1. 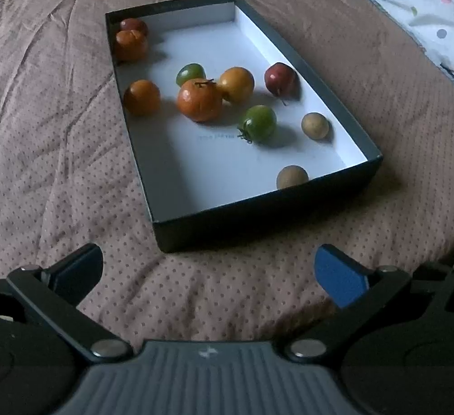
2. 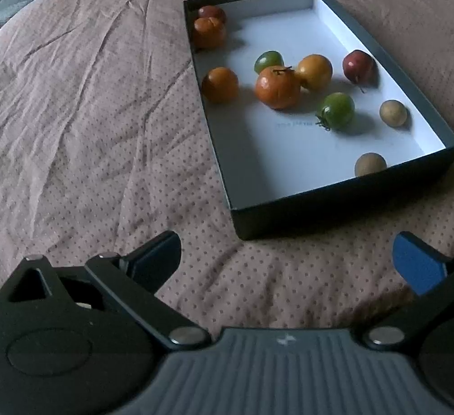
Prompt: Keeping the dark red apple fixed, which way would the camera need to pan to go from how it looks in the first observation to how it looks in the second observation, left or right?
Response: left

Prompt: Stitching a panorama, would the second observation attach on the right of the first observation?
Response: no

